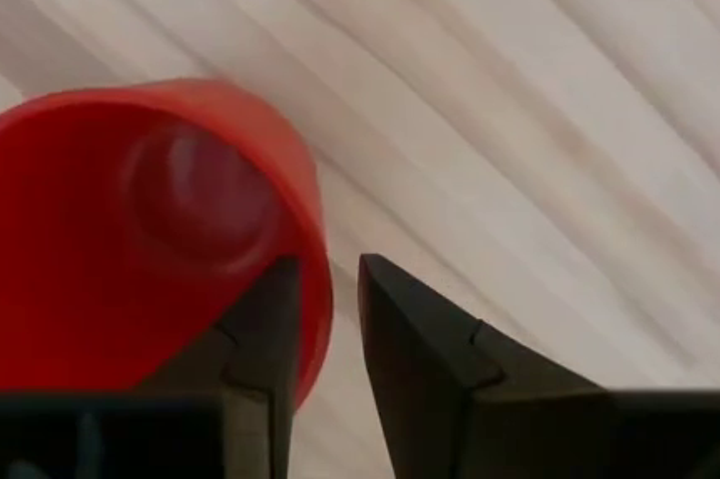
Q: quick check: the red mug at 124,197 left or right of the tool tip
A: left
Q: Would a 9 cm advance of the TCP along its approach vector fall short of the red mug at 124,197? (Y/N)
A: N
